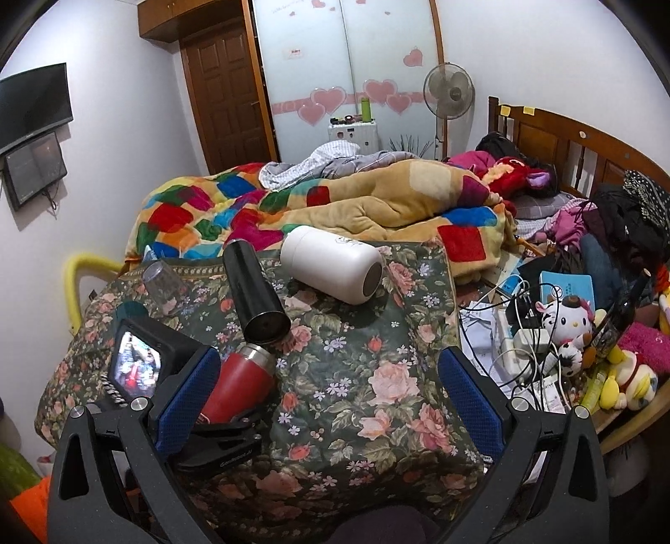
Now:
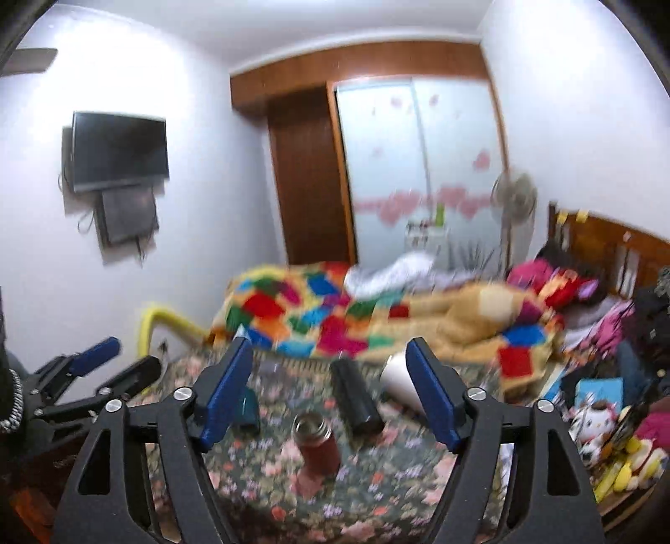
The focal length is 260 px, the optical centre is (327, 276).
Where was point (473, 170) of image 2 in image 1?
[404, 66]
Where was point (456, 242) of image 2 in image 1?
[386, 137]
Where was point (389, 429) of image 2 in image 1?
[299, 329]
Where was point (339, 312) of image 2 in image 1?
[251, 206]
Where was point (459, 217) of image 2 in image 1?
[389, 112]
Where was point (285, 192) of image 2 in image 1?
[201, 108]
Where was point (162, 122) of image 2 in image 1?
[62, 66]
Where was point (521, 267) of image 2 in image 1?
[460, 156]
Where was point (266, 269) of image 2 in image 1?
[176, 181]
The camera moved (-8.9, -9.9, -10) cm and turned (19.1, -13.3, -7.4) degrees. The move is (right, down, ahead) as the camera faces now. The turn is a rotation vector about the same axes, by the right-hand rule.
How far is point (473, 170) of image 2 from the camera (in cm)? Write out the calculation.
Match in image 1: (404, 66)
Lens distortion: too large to triangulate
Depth by eye ≈ 186.1 cm
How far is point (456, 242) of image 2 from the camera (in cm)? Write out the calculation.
Match in image 1: (386, 137)
Lens distortion: too large to triangulate
Depth by eye ≈ 209.3 cm
